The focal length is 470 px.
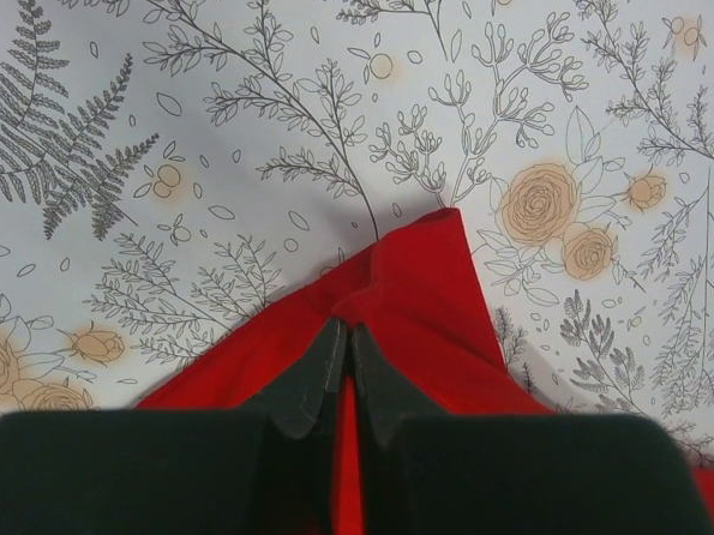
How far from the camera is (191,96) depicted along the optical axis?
0.575 ft

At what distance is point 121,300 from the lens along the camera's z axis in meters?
0.199

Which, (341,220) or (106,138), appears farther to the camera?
(341,220)

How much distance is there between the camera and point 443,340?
0.768 feet

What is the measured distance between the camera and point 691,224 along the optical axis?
0.784 feet

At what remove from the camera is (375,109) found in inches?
7.46

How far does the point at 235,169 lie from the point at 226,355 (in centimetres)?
8.4

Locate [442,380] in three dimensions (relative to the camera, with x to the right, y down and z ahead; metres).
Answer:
(0.044, 0.058, 0.240)

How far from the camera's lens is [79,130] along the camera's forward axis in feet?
0.566

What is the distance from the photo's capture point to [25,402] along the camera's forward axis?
20.9 cm

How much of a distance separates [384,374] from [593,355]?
0.207 meters

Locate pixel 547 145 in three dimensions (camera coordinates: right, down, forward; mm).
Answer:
(84, -54, 208)

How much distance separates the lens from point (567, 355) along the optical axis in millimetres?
256

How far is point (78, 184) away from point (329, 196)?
3.85 inches

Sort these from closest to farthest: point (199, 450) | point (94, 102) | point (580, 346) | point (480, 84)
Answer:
point (199, 450), point (94, 102), point (480, 84), point (580, 346)

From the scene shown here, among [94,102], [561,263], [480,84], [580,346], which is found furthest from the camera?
[580,346]

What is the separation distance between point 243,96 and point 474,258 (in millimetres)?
124

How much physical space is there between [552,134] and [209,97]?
145 mm

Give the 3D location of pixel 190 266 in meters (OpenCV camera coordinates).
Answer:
(-0.071, 0.000, 0.199)

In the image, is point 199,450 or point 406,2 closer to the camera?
point 199,450

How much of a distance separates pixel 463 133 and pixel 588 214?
77 millimetres

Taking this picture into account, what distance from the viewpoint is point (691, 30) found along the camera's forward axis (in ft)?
0.660

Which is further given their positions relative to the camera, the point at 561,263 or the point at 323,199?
the point at 561,263
